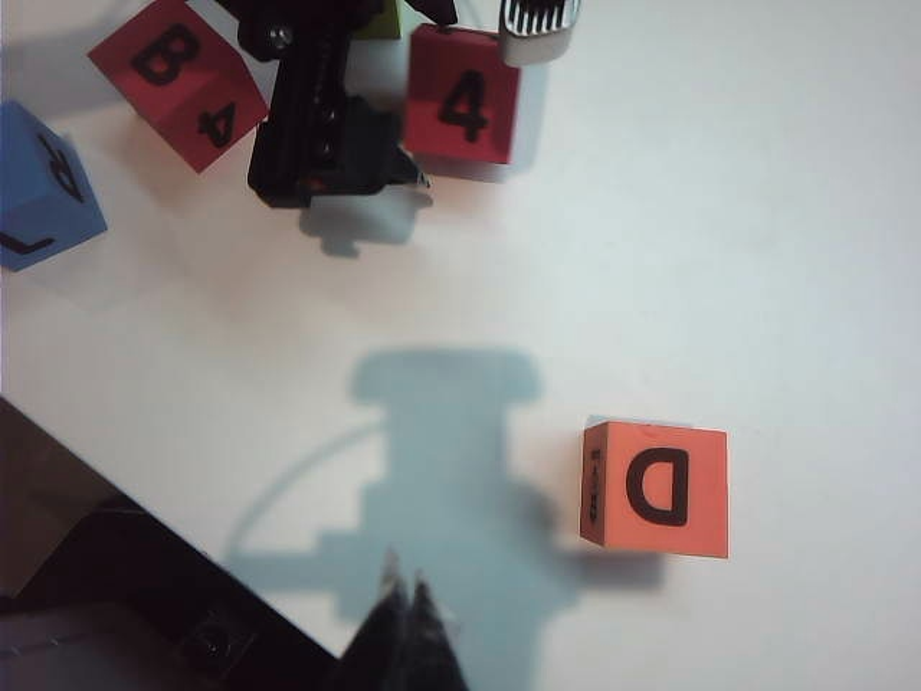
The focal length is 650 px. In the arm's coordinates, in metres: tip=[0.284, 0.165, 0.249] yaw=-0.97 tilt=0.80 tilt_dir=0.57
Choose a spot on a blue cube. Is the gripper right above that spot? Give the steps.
Blue cube: pixel (49, 209)
Where the gripper would land: (440, 539)
Offset right in the image: about -0.182 m
Offset up in the image: about 0.142 m
Image right, in the arm's axes = (cos(yaw), sin(yaw)) = (cos(-0.97), sin(-0.97)) = (0.565, -0.825)
Image up, in the arm's axes = (-sin(yaw), cos(yaw)) = (0.825, 0.565)
Move = offset right * image right + offset up * image up = -0.182 * (0.565, -0.825) + 0.142 * (0.825, 0.565) = (0.014, 0.230) m
Goal = tip + move = (0.284, 0.165) + (0.014, 0.230) = (0.298, 0.395) m
Length of the move = sqrt(0.014^2 + 0.230^2) = 0.230 m
Lined up (within 0.02 m)? 0.230 >= 0.02, so no
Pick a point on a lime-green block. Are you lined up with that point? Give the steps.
Lime-green block: pixel (384, 25)
Where the gripper would land: (440, 539)
Offset right in the image: about -0.038 m
Offset up in the image: about 0.265 m
Image right, in the arm's axes = (cos(yaw), sin(yaw)) = (cos(-0.97), sin(-0.97)) = (0.565, -0.825)
Image up, in the arm's axes = (-sin(yaw), cos(yaw)) = (0.825, 0.565)
Move = offset right * image right + offset up * image up = -0.038 * (0.565, -0.825) + 0.265 * (0.825, 0.565) = (0.197, 0.181) m
Goal = tip + move = (0.284, 0.165) + (0.197, 0.181) = (0.481, 0.346) m
Length of the move = sqrt(0.197^2 + 0.181^2) = 0.268 m
Lined up (within 0.02 m)? 0.268 >= 0.02, so no
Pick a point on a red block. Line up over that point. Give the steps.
Red block: pixel (183, 78)
Where the gripper would land: (440, 539)
Offset right in the image: about -0.123 m
Offset up in the image: about 0.202 m
Image right, in the arm's axes = (cos(yaw), sin(yaw)) = (cos(-0.97), sin(-0.97)) = (0.565, -0.825)
Image up, in the arm's axes = (-sin(yaw), cos(yaw)) = (0.825, 0.565)
Move = offset right * image right + offset up * image up = -0.123 * (0.565, -0.825) + 0.202 * (0.825, 0.565) = (0.097, 0.216) m
Goal = tip + move = (0.284, 0.165) + (0.097, 0.216) = (0.381, 0.381) m
Length of the move = sqrt(0.097^2 + 0.216^2) = 0.237 m
Lined up to begin with (within 0.02 m)? 0.237 >= 0.02, so no
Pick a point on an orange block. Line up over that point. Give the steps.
Orange block: pixel (654, 478)
Where the gripper would land: (440, 539)
Offset right in the image: about 0.088 m
Offset up in the image: about 0.027 m
Image right, in the arm's axes = (cos(yaw), sin(yaw)) = (cos(-0.97), sin(-0.97)) = (0.565, -0.825)
Image up, in the arm's axes = (-sin(yaw), cos(yaw)) = (0.825, 0.565)
Move = offset right * image right + offset up * image up = 0.088 * (0.565, -0.825) + 0.027 * (0.825, 0.565) = (0.072, -0.057) m
Goal = tip + move = (0.284, 0.165) + (0.072, -0.057) = (0.356, 0.108) m
Length of the move = sqrt(0.072^2 + (-0.057)^2) = 0.092 m
Lined up to begin with (within 0.02 m)? 0.092 >= 0.02, so no
